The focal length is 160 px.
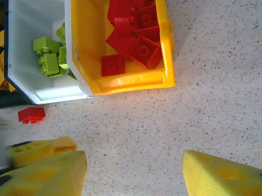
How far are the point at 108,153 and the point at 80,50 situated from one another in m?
0.164

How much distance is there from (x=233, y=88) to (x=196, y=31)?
0.096 metres

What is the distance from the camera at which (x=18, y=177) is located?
0.204 ft

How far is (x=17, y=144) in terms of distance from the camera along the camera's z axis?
19.9 centimetres

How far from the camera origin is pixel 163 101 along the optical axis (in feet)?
0.781

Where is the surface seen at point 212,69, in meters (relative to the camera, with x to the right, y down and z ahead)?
(0.111, -0.041, 0.219)

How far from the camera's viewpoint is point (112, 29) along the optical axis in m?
0.272

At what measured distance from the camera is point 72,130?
0.948ft

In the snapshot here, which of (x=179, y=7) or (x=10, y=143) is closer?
(x=179, y=7)

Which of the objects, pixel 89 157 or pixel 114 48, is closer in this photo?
pixel 114 48

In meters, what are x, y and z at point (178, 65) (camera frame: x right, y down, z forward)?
(0.069, -0.050, 0.235)

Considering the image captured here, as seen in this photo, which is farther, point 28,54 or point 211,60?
point 28,54

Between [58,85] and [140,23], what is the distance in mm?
191

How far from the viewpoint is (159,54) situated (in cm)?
21.4

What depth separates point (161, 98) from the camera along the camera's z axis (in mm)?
240

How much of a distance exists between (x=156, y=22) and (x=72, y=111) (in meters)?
0.206

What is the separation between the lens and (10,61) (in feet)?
0.797
